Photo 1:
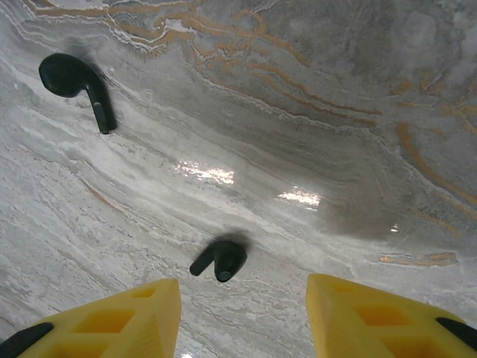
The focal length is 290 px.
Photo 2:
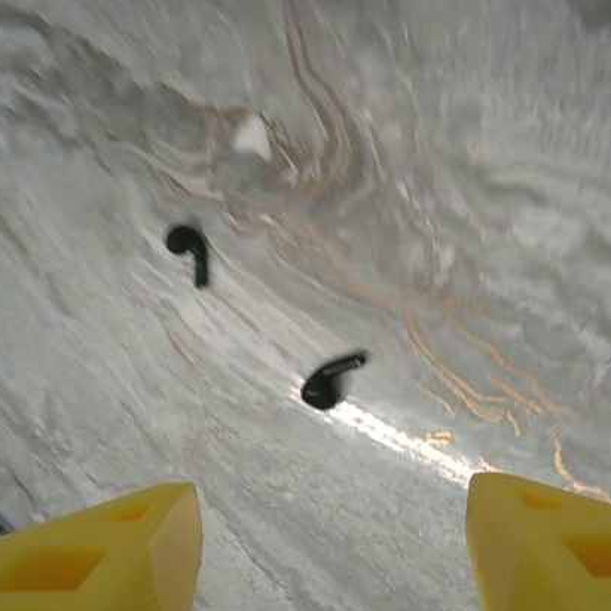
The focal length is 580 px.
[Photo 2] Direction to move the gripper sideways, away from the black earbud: right.
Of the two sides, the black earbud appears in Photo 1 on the left.
